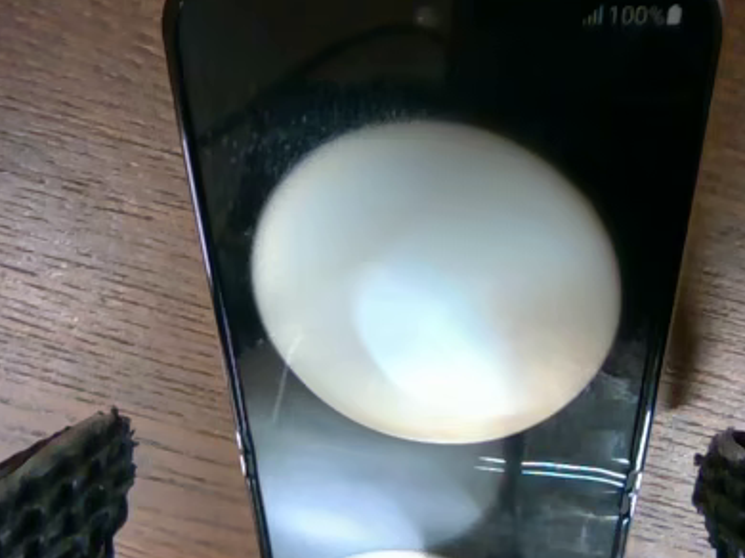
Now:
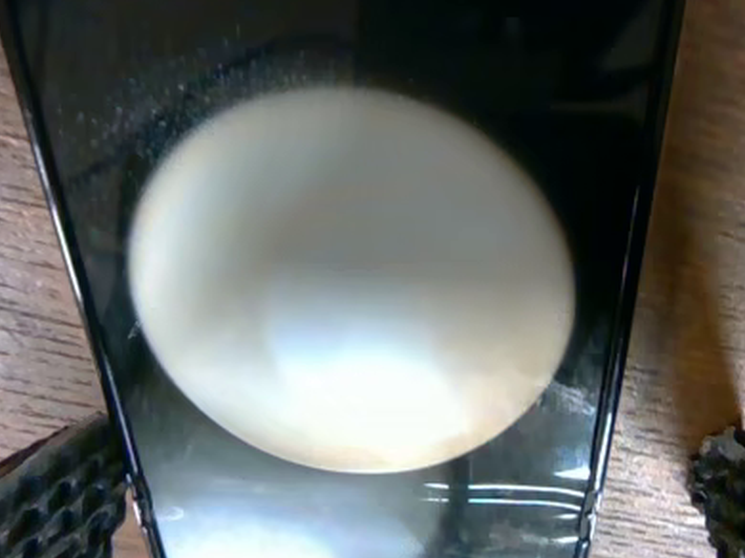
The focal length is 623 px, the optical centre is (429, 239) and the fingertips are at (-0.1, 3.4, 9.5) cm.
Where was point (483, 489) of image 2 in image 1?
[534, 465]
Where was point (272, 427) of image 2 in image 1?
[357, 397]
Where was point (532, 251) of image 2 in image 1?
[589, 261]
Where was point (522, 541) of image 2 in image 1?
[569, 513]
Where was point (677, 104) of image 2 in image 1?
[714, 137]
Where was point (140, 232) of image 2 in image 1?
[263, 233]
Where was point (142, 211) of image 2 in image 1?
[266, 216]
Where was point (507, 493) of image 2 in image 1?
[556, 469]
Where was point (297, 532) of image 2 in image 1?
[373, 491]
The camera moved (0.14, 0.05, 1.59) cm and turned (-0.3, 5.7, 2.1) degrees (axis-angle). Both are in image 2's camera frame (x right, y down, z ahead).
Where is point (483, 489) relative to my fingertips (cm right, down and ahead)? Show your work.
Match in image 1: (534, 465)
Lens distortion: small
Corrected for the turn = (534, 465) rotated by (0.3, -5.7, -2.1) degrees = (479, 456)
Shift in y = 456 − 489 = -33 px
Pixels from centre = 456 − 239 = 217 px
Depth = (focal length × move down − pixels from centre × move ahead) ÷ shift = (623 × 0.05 − 217 × 1.59) ÷ (-33) = (31.15 − 345.03) ÷ (-33) = -313.88 ÷ (-33) = 9.5 cm
Right of the camera = (x − centre x) × depth ÷ focal length = (483 − 429) × 9.5 ÷ 623 = 0.8 cm
Down from the camera = (y − centre y) × depth ÷ focal length = (489 − 239) × 9.5 ÷ 623 = 3.8 cm
From the fingertips = (right, down, depth) − fingertips = (0.8, 3.8, 9.5) − (-0.1, 3.4, 9.5) = (0.9, 0.4, 0.0) cm
Between the fingers? yes
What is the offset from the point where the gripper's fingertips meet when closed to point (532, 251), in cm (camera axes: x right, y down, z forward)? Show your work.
Match in image 1: (589, 261)
Lens distortion: small
Corrected for the turn = (589, 261) rotated by (0.3, -5.7, -2.1) degrees = (525, 253)
Shift in x = 525 − 532 = -7 px, too small to triangulate
Estimated depth ≈ 7.7 cm
Right of the camera = (x − centre x) × depth ÷ focal length = (532 − 429) × 7.7 ÷ 623 = 1.3 cm
Down from the camera = (y − centre y) × depth ÷ focal length = (251 − 239) × 7.7 ÷ 623 = 0.1 cm
From the fingertips = (right, down, depth) − fingertips = (1.3, 0.1, 7.7) − (-0.1, 3.4, 9.5) = (1.4, -3.3, -1.8) cm
Between the fingers? no
